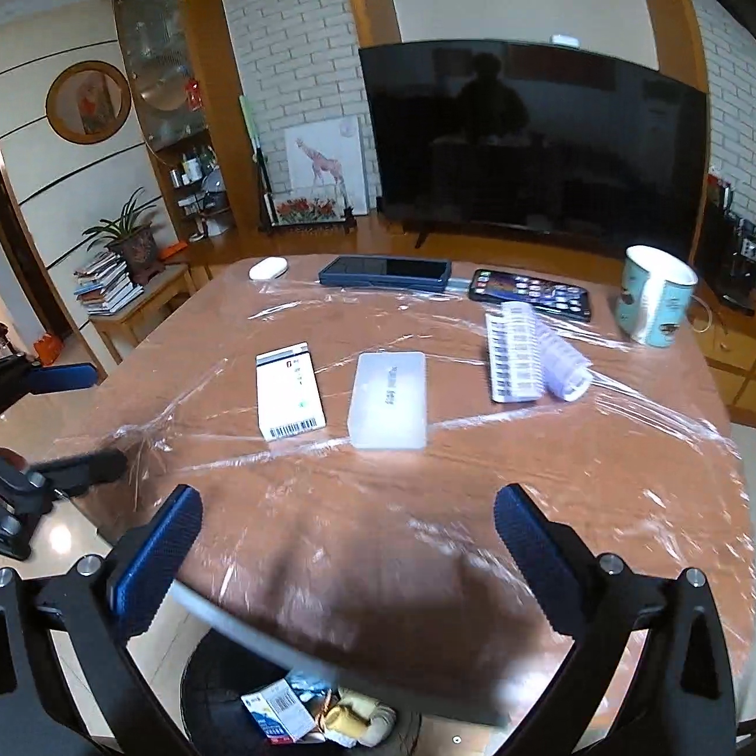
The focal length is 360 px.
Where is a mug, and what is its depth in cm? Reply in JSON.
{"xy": [653, 303], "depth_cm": 24.7}
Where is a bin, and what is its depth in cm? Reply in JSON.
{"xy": [229, 687], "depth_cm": 28.7}
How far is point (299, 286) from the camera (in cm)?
45.1
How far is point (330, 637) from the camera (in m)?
0.166
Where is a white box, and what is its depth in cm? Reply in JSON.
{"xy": [290, 391], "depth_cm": 28.7}
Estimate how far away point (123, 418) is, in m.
0.325
